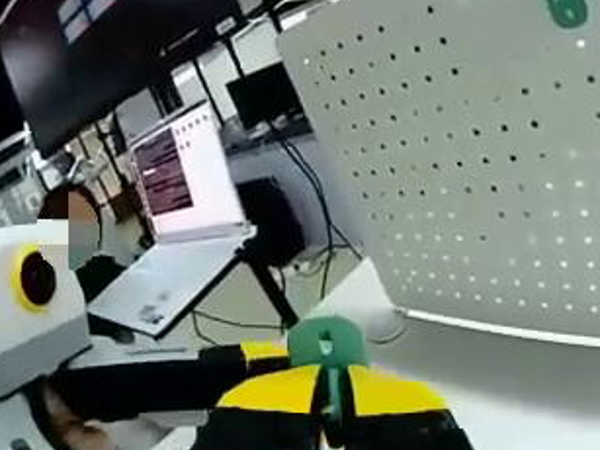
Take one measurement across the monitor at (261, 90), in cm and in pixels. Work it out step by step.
Actual size ≈ 36.6 cm
Endpoints: (254, 71), (273, 118)
Size in pixels = sqrt((273 - 254)^2 + (118 - 71)^2) = 51 px
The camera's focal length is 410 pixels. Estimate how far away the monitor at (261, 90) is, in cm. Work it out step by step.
Distance = focal length * actual size / size in pixels = 410 * 36.6 / 51 = 294.2 cm
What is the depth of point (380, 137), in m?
0.395
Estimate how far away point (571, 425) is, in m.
0.255
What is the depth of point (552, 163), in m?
0.281
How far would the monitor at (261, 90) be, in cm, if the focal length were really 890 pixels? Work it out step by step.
Distance = focal length * actual size / size in pixels = 890 * 36.6 / 51 = 638.7 cm
